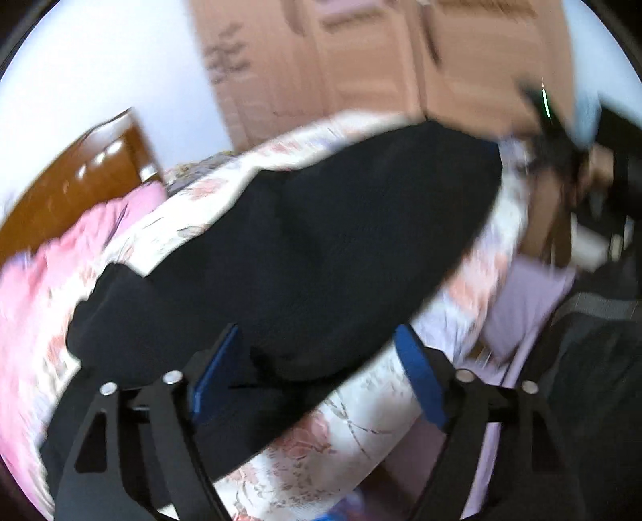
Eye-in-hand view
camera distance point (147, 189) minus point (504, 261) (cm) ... 93.5
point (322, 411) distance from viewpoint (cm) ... 14.3
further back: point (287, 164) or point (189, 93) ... point (189, 93)
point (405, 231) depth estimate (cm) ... 23.1
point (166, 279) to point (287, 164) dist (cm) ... 30.2
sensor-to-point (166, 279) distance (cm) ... 24.8
